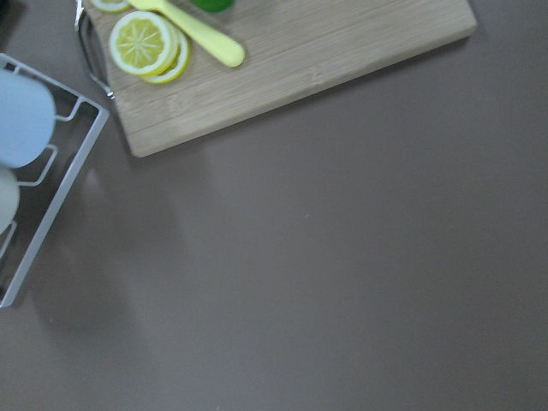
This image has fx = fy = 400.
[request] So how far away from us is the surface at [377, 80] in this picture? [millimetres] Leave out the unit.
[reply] 364
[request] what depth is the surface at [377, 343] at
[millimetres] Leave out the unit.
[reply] 356
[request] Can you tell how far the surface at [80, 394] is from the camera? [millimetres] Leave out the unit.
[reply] 389
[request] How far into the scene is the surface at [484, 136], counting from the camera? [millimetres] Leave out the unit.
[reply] 351
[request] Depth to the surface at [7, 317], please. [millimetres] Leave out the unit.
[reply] 402
